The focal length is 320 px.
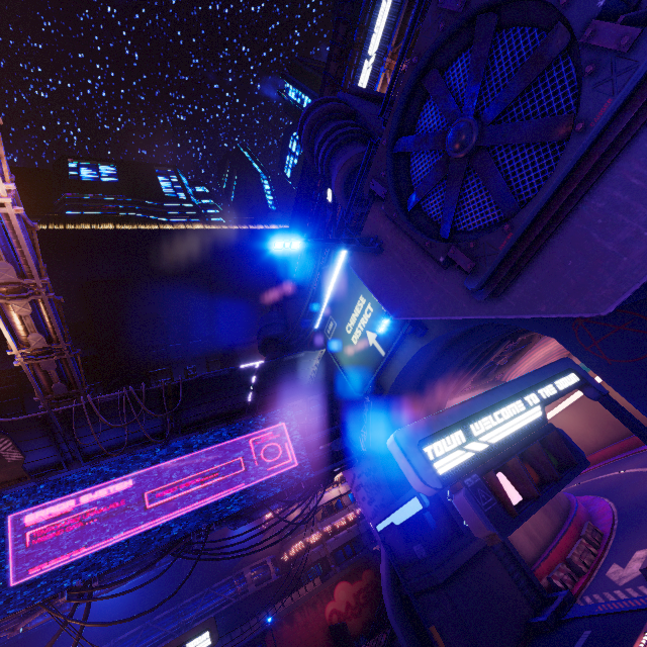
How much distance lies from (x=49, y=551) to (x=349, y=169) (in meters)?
19.9

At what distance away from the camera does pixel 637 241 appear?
15.8ft

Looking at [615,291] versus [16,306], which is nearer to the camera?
[615,291]

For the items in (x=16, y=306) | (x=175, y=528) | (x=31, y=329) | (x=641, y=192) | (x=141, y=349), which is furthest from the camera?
(x=141, y=349)

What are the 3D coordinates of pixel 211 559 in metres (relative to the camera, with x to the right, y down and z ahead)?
(-5.59, 11.81, 16.19)

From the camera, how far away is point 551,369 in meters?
6.69

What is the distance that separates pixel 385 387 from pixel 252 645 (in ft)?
97.3

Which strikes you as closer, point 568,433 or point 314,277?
point 314,277

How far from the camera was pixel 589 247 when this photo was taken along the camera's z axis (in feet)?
17.4

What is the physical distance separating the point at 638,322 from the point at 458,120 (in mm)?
7604

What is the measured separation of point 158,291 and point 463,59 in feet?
267

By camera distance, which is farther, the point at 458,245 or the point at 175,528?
the point at 175,528

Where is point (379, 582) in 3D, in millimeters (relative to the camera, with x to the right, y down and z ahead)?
(6135, 28355, 35375)

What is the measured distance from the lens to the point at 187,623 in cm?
2838

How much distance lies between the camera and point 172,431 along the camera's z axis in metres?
17.5

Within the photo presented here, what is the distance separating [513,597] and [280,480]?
13212mm

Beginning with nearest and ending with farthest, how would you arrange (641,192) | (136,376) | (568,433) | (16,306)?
(641,192)
(16,306)
(568,433)
(136,376)

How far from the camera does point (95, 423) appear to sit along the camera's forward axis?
14320mm

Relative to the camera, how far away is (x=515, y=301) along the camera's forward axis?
6.45 m

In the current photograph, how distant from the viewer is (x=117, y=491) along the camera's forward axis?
49.6 ft

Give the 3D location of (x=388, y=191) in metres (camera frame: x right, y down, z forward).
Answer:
(1.53, -3.09, 7.57)

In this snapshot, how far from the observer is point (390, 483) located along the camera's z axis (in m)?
19.3

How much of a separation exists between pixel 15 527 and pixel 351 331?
1729 cm
